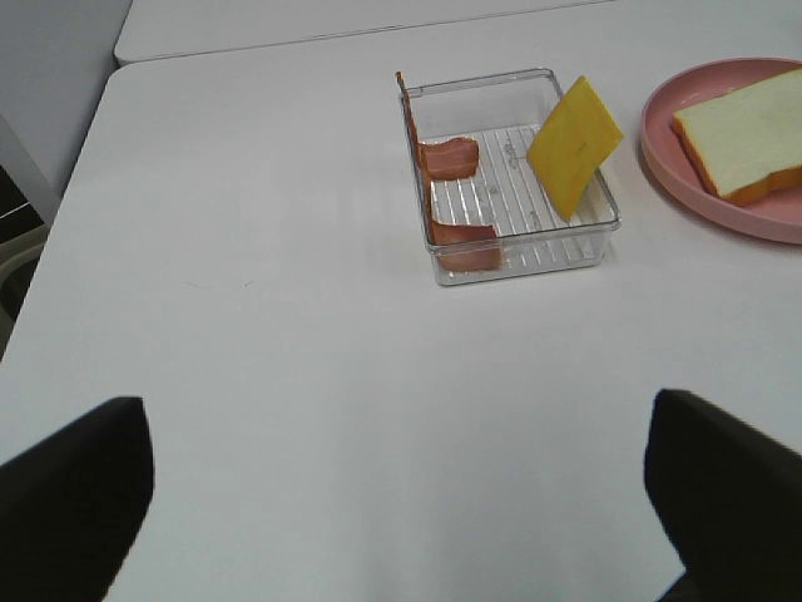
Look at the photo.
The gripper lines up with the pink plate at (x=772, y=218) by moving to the right.
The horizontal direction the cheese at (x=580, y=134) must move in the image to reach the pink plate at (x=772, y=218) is right.
